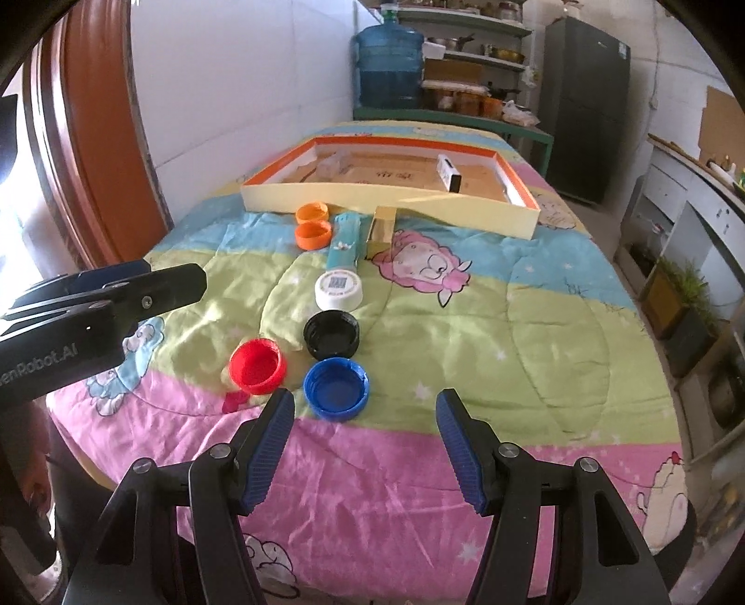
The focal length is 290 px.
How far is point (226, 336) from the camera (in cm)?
16.7
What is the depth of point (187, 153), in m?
0.281
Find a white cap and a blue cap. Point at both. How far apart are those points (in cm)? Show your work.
White cap: at (340, 286), depth ≈ 17.7 cm
Blue cap: at (337, 385), depth ≈ 14.3 cm
Difference in the image plane ≈ 5.4 cm
Depth difference = 17.7 - 14.3 = 3.4 cm
Straight-line distance = sqrt(difference in the image plane^2 + depth difference^2) = sqrt(5.4^2 + 3.4^2) = 6.4 cm
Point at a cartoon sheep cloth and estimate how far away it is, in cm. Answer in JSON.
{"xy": [417, 263], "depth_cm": 21.0}
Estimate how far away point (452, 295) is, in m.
0.186
